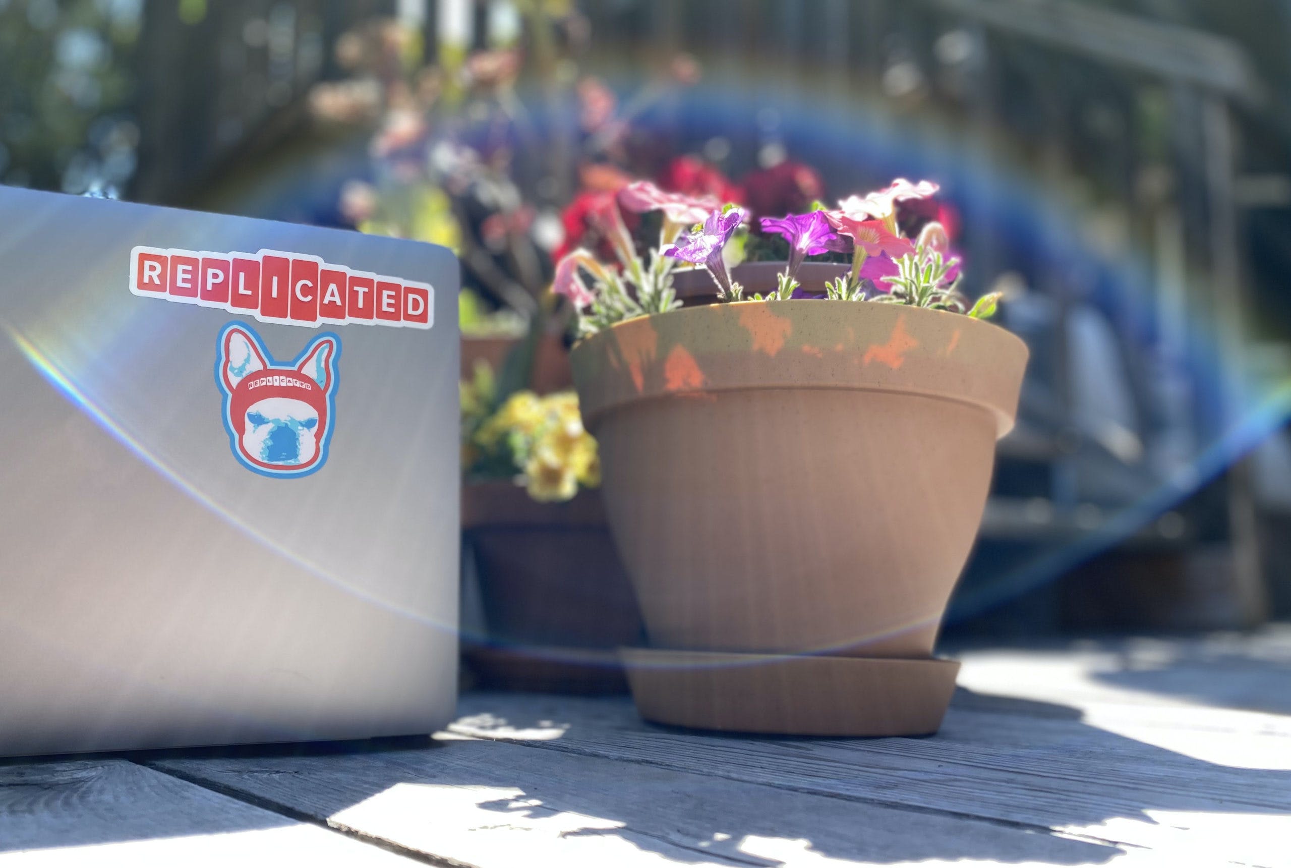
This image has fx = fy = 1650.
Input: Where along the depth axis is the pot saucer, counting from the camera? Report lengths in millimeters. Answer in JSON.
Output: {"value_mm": 674}
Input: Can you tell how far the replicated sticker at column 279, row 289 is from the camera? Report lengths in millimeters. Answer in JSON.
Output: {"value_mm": 645}
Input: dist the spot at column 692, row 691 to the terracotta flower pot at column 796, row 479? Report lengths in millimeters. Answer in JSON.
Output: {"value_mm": 101}
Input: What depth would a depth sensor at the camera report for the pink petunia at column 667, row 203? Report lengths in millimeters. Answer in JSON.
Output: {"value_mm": 706}
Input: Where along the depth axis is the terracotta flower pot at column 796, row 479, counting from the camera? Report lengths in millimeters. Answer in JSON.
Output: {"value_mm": 669}
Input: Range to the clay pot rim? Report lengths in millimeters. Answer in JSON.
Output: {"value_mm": 655}
